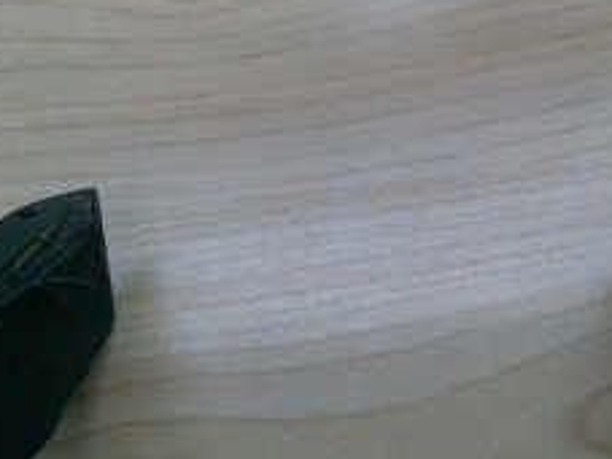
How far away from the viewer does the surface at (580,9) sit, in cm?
11.7 cm.
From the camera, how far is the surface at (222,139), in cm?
11.0 cm.
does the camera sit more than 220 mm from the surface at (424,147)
No.
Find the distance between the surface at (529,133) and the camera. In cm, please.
10.7 cm.
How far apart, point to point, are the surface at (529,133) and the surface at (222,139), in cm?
5.8 cm.
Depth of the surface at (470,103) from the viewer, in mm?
110 mm.
